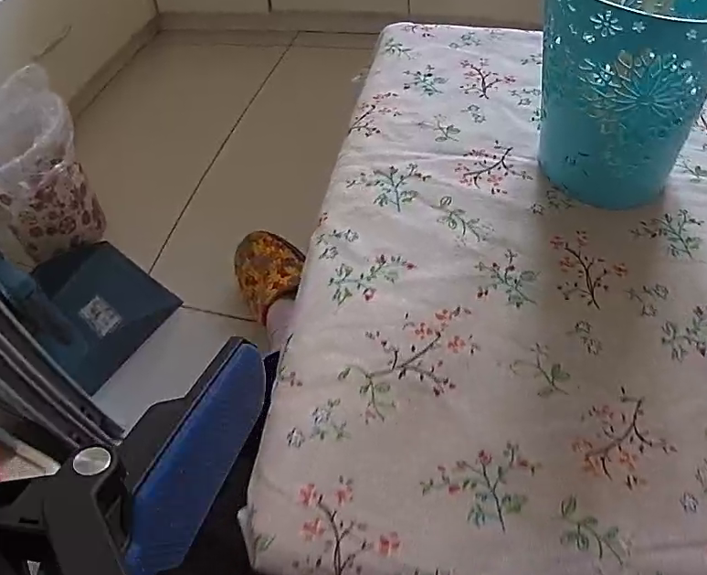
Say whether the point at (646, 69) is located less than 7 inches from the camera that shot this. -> no
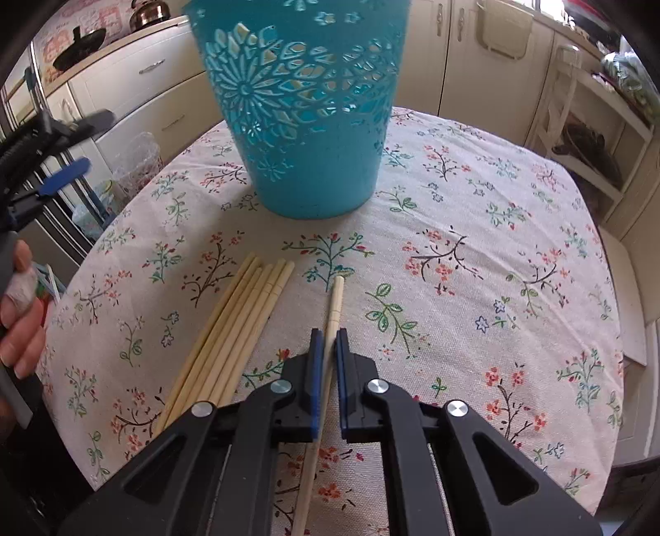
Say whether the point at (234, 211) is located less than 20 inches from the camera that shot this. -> yes
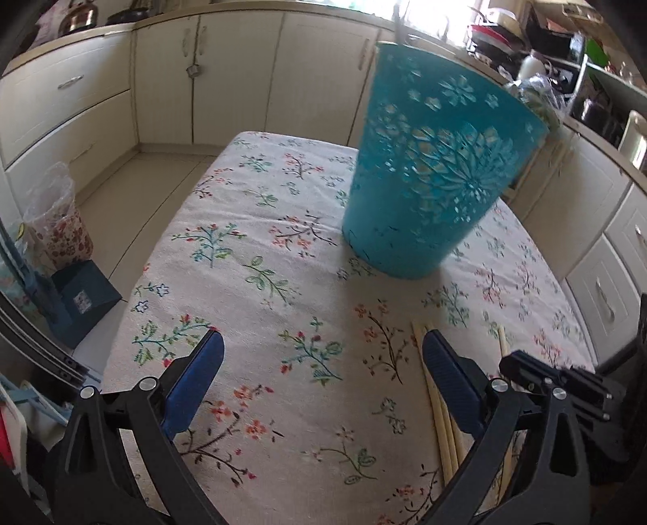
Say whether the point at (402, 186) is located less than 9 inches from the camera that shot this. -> yes
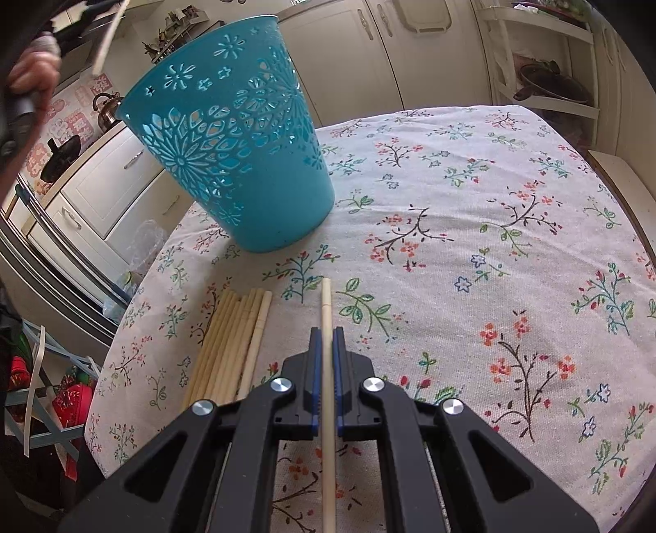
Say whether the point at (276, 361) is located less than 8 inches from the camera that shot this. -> yes
